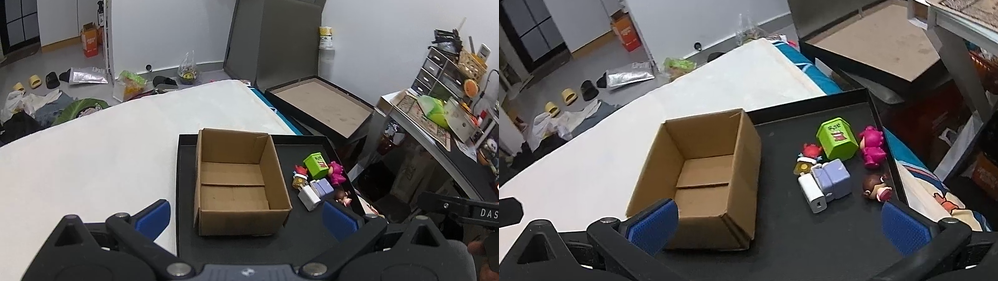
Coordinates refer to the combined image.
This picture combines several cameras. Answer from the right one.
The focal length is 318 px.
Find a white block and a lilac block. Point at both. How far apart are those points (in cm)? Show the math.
White block: at (813, 195), depth ~ 44.1 cm
Lilac block: at (836, 178), depth ~ 44.3 cm
Offset in the image plane ~ 4.1 cm
Depth offset = 44.3 - 44.1 = 0.2 cm
Straight-line distance = sqrt(offset in the image plane**2 + depth offset**2) = sqrt(4.1**2 + 0.2**2) = 4.1 cm
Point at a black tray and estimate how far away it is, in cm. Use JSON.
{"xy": [813, 252], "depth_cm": 41.5}
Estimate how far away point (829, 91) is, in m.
0.66
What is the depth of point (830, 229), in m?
0.43
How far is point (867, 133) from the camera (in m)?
0.50
